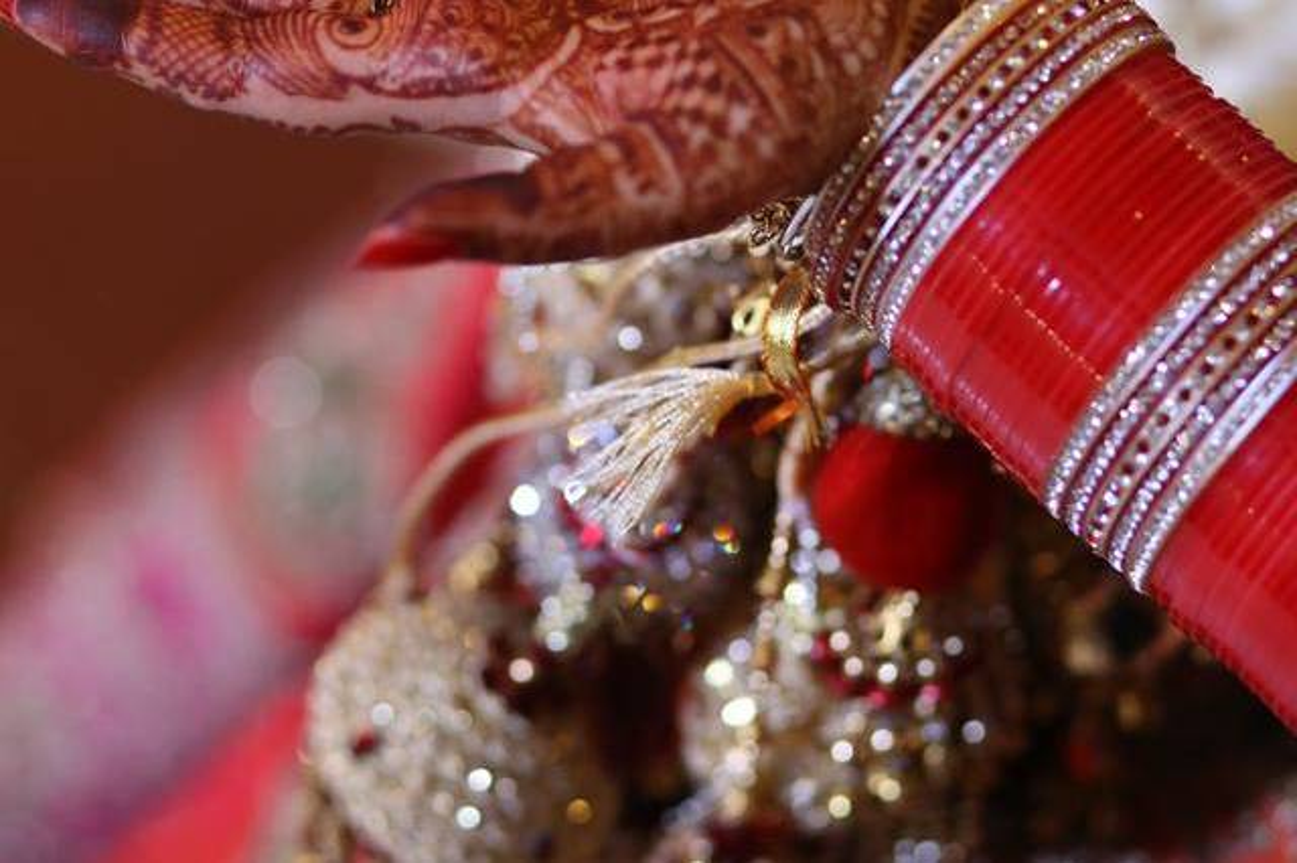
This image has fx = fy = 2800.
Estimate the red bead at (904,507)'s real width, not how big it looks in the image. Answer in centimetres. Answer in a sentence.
For the red bead at (904,507), the width is 3 cm.
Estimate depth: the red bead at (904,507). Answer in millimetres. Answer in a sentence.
The red bead at (904,507) appears at a camera distance of 451 mm.
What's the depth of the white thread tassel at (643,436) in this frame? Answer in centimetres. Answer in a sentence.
The z-distance from the camera to the white thread tassel at (643,436) is 42 cm.
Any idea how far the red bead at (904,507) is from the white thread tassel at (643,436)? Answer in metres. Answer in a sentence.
Measured point to point, the red bead at (904,507) and the white thread tassel at (643,436) are 0.05 m apart.
